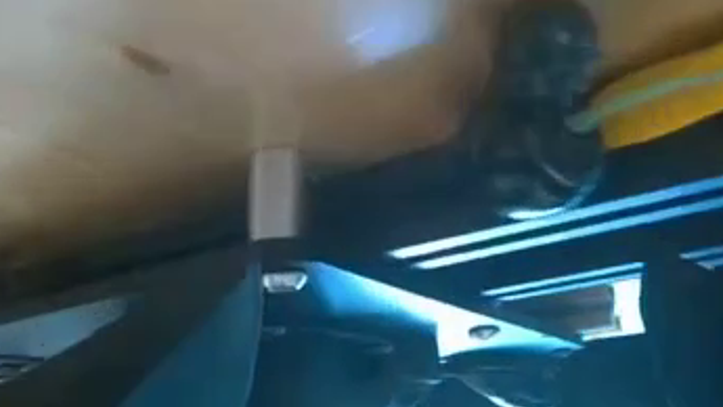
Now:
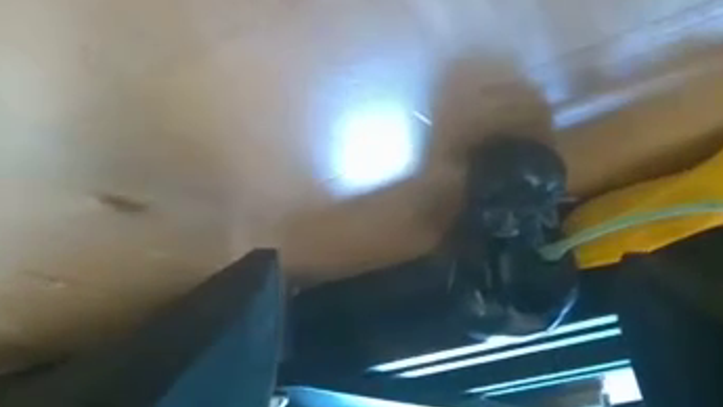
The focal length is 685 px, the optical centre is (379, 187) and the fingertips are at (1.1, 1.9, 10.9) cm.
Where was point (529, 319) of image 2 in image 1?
[553, 193]
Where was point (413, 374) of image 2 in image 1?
[432, 264]
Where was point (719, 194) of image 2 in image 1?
out of view
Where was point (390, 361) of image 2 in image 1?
[410, 245]
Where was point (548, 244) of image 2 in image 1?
[577, 113]
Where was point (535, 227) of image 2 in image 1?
[565, 90]
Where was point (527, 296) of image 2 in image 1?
[552, 170]
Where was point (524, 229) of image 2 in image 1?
[552, 92]
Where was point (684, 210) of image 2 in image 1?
[720, 81]
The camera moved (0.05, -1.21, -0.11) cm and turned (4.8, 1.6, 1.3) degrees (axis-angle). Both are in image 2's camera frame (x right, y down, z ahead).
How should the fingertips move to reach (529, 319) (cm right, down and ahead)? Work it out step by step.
In image 1: (553, 193)
Lens distortion: small
Corrected for the turn = (553, 193) rotated by (-4.8, -1.6, -1.3) degrees = (534, 247)
Parallax in y = 247 - 319 = -72 px
Pixels from centre = 247 - 187 = 60 px
Depth = (focal length × move down - pixels from centre × move ahead) / parallax = (685 × (-1.21) - 60 × (-0.11)) / (-72) = (-828.85 - (-6.6)) / (-72) = -822.25 / (-72) = 11.4 cm
Right of the camera = (x - centre x) × depth / focal length = (529 - 379) × 11.4 / 685 = 2.5 cm
Down from the camera = (y - centre y) × depth / focal length = (319 - 187) × 11.4 / 685 = 2.2 cm
Offset = (right, down, depth) - fingertips = (2.5, 2.2, 11.4) - (1.1, 1.9, 10.9) = (1.4, 0.3, 0.5) cm
Between the fingers? yes
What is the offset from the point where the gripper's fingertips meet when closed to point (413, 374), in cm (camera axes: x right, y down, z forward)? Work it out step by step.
In image 1: (432, 264)
Lens distortion: small
Corrected for the turn = (432, 264) rotated by (-4.8, -1.6, -1.3) degrees = (416, 322)
Parallax in y = 322 - 374 = -52 px
Pixels from centre = 322 - 187 = 135 px
Depth = (focal length × move down - pixels from centre × move ahead) / parallax = (685 × (-1.21) - 135 × (-0.11)) / (-52) = (-828.85 - (-14.85)) / (-52) = -814 / (-52) = 15.7 cm
Right of the camera = (x - centre x) × depth / focal length = (413 - 379) × 15.7 / 685 = 0.8 cm
Down from the camera = (y - centre y) × depth / focal length = (374 - 187) × 15.7 / 685 = 4.3 cm
Offset = (right, down, depth) - fingertips = (0.8, 4.3, 15.7) - (1.1, 1.9, 10.9) = (-0.3, 2.4, 4.8) cm
Between the fingers? no
